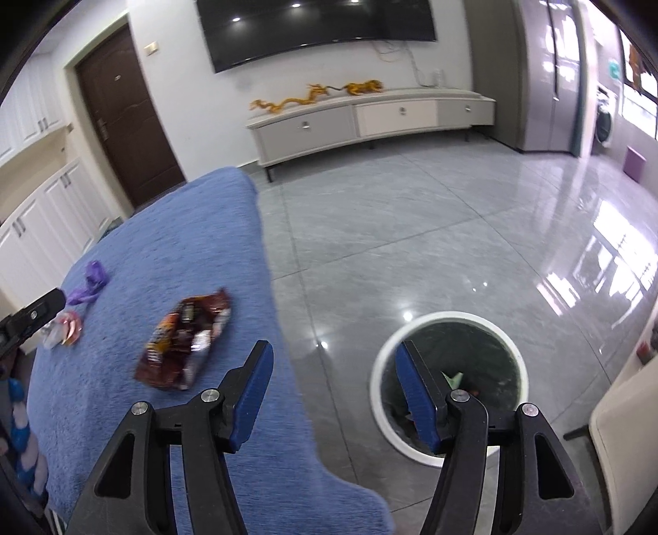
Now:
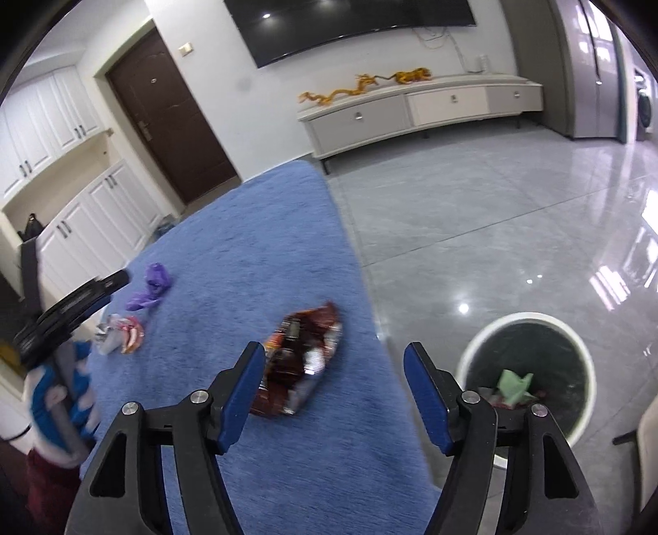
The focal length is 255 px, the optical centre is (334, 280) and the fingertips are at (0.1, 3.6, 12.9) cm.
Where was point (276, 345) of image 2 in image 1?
[168, 325]
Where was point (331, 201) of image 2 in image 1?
[251, 204]
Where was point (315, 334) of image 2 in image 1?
[207, 318]
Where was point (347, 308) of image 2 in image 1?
[238, 297]
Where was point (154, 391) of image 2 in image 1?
[87, 378]
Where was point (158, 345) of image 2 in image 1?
[92, 336]
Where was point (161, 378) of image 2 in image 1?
[92, 366]
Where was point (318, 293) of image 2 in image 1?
[219, 285]
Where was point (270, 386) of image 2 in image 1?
[165, 362]
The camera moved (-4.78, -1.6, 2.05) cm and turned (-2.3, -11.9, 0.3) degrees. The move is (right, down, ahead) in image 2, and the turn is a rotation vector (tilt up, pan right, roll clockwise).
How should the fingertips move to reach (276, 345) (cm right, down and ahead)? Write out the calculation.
Same point in image 1: (168, 325)
Lens distortion: too large to triangulate
Depth ≈ 15.8 cm
Right of the camera ≈ -3.7 cm
Down from the camera ≈ 4.2 cm
Offset = (right, down, depth) - fingertips = (-3.7, 4.2, 15.8) - (0.1, 3.6, 12.9) = (-3.8, 0.6, 2.9) cm
If I closed now, would that point be between the fingertips? no
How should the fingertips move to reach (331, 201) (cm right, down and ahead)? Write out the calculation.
Same point in image 1: (251, 204)
Lens distortion: too large to triangulate
Depth ≈ 35.3 cm
Right of the camera ≈ -0.4 cm
Down from the camera ≈ -11.3 cm
Offset = (right, down, depth) - fingertips = (-0.4, -11.3, 35.3) - (0.1, 3.6, 12.9) = (-0.5, -14.9, 22.4) cm
If I closed now, would that point be between the fingertips? no
